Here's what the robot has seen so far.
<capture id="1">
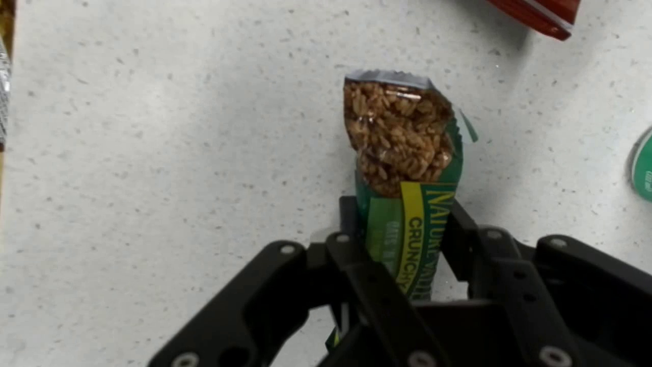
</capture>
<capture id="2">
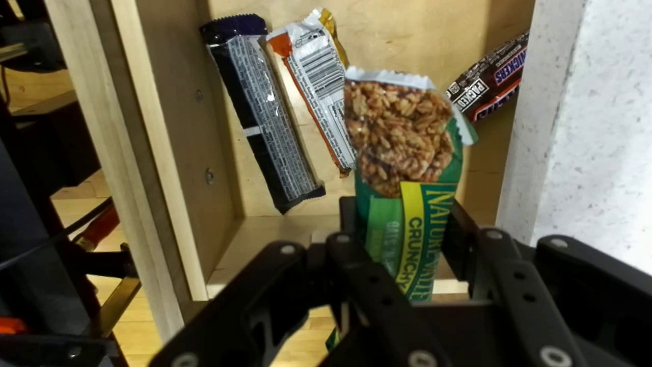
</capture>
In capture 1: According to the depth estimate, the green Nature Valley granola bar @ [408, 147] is 5.2 inches from the camera.
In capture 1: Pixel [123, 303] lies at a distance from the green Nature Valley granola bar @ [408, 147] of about 7.1 inches.
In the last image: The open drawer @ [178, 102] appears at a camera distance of 9.0 inches.
